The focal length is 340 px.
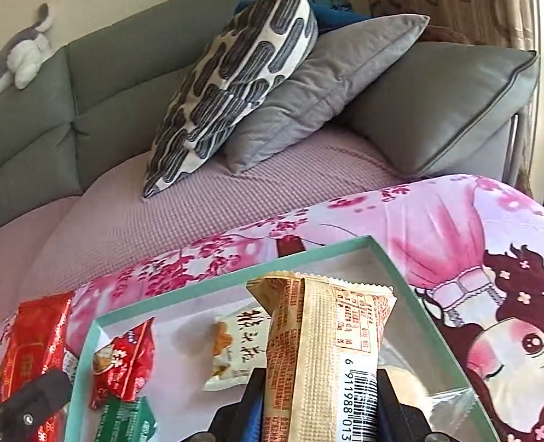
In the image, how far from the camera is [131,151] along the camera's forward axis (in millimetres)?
916

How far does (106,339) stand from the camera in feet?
0.987

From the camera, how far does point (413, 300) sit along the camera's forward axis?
228 mm

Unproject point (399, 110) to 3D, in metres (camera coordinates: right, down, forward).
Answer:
(0.187, -0.178, 0.475)

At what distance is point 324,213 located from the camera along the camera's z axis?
39.3cm

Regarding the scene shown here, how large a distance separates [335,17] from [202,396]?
666 mm

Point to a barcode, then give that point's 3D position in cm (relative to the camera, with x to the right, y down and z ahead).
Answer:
(358,415), at (2.5, 5.7, 8.4)

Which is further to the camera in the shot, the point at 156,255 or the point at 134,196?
the point at 134,196

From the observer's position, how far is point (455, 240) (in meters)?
0.304

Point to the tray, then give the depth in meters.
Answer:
(418, 314), 0.220 meters

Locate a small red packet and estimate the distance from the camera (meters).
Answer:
(126, 360), 0.227 meters

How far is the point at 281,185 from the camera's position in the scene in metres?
0.486

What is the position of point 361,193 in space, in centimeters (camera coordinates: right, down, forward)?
(11.4, -3.8, 42.5)

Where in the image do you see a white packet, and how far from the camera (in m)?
(236, 349), 0.237 m

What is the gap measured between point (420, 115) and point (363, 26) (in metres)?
0.193

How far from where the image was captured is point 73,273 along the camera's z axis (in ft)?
1.523

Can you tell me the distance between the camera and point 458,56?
0.427 metres

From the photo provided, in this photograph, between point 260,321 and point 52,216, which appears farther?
point 52,216

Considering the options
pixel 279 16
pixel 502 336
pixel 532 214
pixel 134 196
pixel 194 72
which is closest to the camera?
pixel 502 336

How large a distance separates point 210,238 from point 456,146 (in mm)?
360

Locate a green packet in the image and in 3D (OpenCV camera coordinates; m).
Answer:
[126, 429], at (-0.109, 0.138, 0.189)

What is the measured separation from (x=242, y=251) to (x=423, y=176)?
0.269 metres
